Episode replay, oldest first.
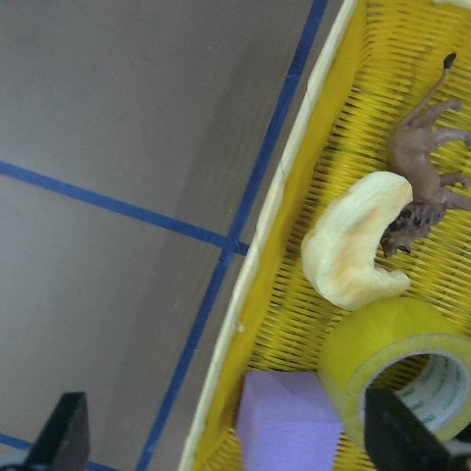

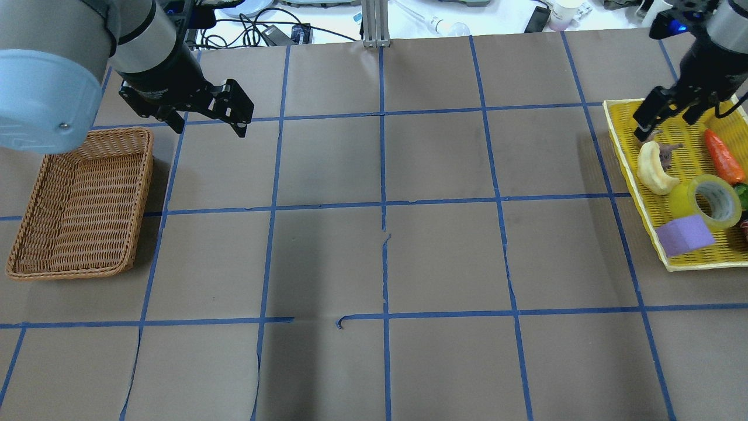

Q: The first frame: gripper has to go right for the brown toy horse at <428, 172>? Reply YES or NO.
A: YES
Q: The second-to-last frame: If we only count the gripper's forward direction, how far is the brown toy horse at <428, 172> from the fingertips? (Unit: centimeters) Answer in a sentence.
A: That'd be 16.5 centimetres.
